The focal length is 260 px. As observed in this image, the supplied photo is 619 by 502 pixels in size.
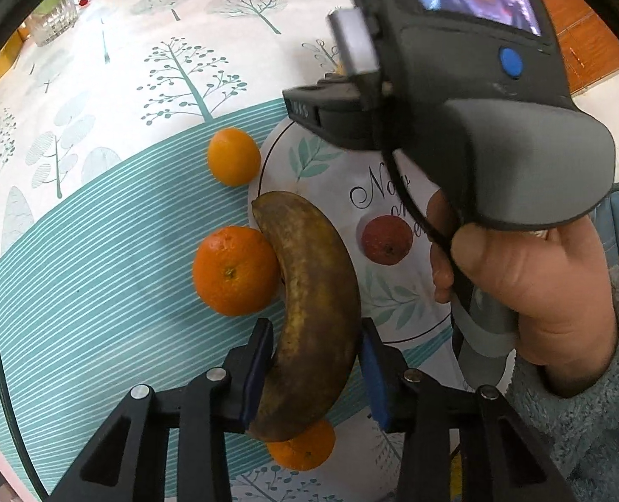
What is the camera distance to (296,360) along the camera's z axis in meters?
0.093

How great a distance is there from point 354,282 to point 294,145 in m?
0.112

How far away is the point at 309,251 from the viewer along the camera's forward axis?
11.1 centimetres

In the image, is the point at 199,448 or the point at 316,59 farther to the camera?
the point at 316,59

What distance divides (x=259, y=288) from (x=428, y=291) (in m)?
0.131

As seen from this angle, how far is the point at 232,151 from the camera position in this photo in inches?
5.29

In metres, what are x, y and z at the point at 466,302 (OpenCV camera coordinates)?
(0.069, 0.022, 0.097)

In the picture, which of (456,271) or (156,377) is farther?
(156,377)

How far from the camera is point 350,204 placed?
17.8 cm

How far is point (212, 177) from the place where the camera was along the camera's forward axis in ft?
0.511

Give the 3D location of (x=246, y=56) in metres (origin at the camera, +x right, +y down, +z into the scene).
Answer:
(-0.055, -0.171, 0.176)

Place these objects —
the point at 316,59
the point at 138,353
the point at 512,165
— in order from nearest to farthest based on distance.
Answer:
the point at 512,165 < the point at 138,353 < the point at 316,59

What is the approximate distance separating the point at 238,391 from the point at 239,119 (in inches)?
6.72

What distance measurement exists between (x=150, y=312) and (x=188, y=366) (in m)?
0.040

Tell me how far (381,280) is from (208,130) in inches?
6.30

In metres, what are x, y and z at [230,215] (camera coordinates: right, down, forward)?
(-0.049, -0.022, 0.155)

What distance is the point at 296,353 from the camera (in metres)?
0.094

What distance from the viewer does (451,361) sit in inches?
7.21

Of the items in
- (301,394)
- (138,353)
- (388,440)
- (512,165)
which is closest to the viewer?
(512,165)

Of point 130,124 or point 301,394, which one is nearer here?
point 301,394

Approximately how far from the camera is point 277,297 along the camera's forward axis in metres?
0.154

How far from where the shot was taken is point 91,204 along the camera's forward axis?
13.0 cm

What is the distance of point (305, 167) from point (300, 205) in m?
0.059
